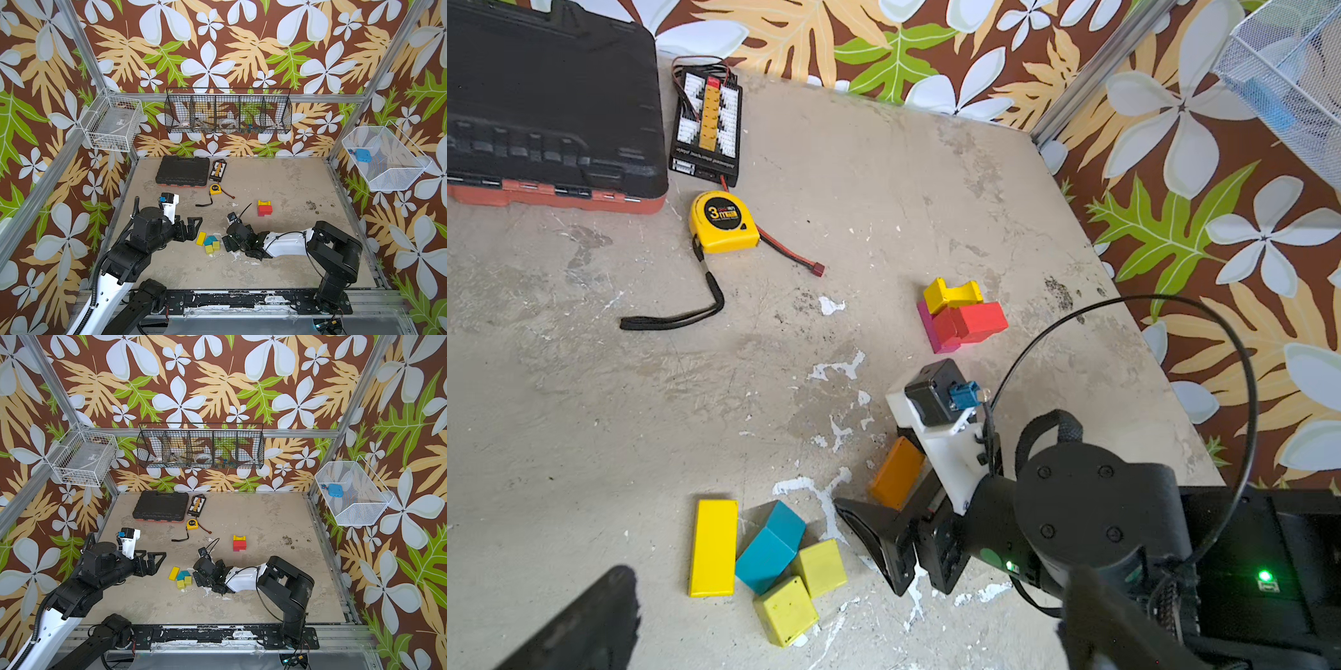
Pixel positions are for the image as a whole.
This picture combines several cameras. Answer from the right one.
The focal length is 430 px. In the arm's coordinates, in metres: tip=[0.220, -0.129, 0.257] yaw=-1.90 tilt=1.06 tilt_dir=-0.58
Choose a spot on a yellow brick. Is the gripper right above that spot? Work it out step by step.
Yellow brick: at (714, 545)
Going straight down, the gripper lands at: (692, 618)
Error right in the image ≈ 0.005 m
Error up in the image ≈ 0.041 m
Image right, in the arm's axes = (cos(yaw), sin(yaw)) = (cos(-1.90), sin(-1.90)) = (-0.323, -0.946)
Image up, in the arm's axes = (-sin(yaw), cos(yaw)) = (0.946, -0.323)
Move = error right × image right + error up × image up = 0.005 × (-0.323, -0.946) + 0.041 × (0.946, -0.323) = (0.037, -0.018) m
Goal = tip + move = (0.220, -0.129) + (0.037, -0.018) = (0.257, -0.147) m
Length of the move = √(0.037² + (-0.018)²) = 0.041 m
Lined up (within 0.02 m)? 0.041 ≥ 0.02, so no
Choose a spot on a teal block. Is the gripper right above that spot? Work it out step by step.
Teal block: at (769, 548)
Going straight down, the gripper lands at: (692, 618)
Error right in the image ≈ 0.043 m
Error up in the image ≈ 0.040 m
Image right, in the arm's axes = (cos(yaw), sin(yaw)) = (cos(-1.90), sin(-1.90)) = (-0.323, -0.946)
Image up, in the arm's axes = (-sin(yaw), cos(yaw)) = (0.946, -0.323)
Move = error right × image right + error up × image up = 0.043 × (-0.323, -0.946) + 0.040 × (0.946, -0.323) = (0.024, -0.054) m
Goal = tip + move = (0.220, -0.129) + (0.024, -0.054) = (0.244, -0.183) m
Length of the move = √(0.024² + (-0.054)²) = 0.059 m
Lined up (within 0.02 m)? 0.059 ≥ 0.02, so no
